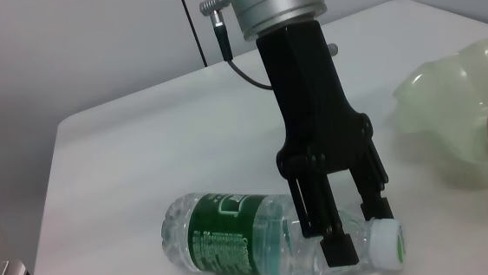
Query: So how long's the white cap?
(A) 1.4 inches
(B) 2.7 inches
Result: (A)
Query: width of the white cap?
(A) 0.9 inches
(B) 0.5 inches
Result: (A)
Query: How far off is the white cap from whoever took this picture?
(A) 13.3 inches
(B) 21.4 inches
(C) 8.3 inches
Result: (A)
